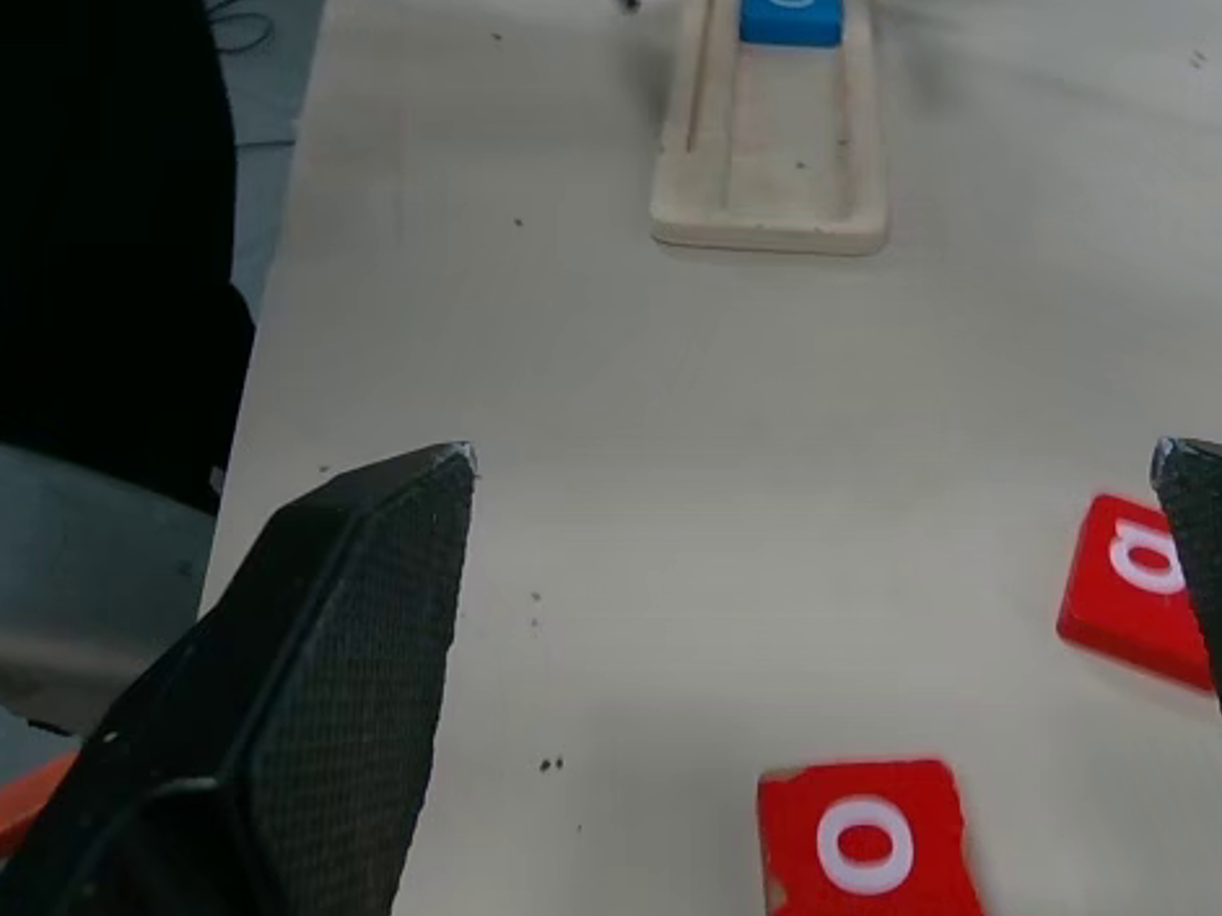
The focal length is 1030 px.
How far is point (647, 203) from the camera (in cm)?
26.5
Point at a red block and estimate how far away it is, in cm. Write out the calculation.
Position in the image: (873, 901)
Opposite edges: (767, 888), (968, 870)
Size in pixels = sqrt((968 - 767)^2 + (888 - 870)^2) = 202 px
True size: about 2.9 cm
Distance from the camera = focal length * true size / size in pixels = 1030 * 2.9 / 202 = 14.8 cm
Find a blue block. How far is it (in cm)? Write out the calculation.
Position in the image: (792, 11)
Opposite edges: (743, 9), (841, 14)
Size in pixels = sqrt((841 - 743)^2 + (14 - 9)^2) = 98 px
True size: about 3.1 cm
Distance from the camera = focal length * true size / size in pixels = 1030 * 3.1 / 98 = 32.6 cm
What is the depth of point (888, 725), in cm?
16.7
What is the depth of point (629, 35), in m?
0.320
